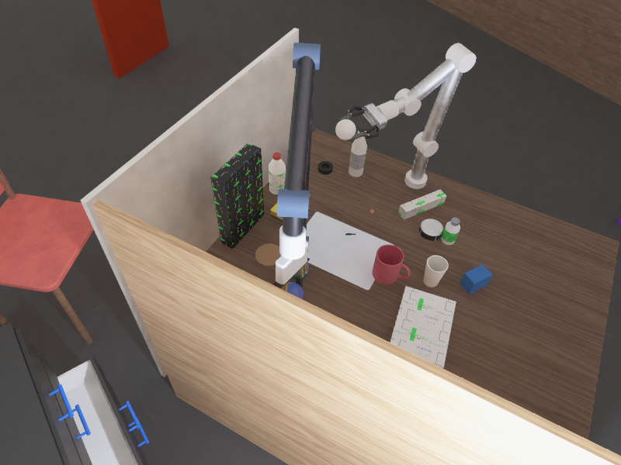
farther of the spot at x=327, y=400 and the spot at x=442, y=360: The spot at x=442, y=360.
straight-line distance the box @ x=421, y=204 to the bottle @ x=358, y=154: 0.3 meters.
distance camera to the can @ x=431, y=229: 1.8 meters.
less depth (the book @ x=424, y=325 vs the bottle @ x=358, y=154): The book.
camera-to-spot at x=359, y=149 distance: 1.9 meters.
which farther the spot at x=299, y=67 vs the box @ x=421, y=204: The box @ x=421, y=204.
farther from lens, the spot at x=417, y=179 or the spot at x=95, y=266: The spot at x=95, y=266.
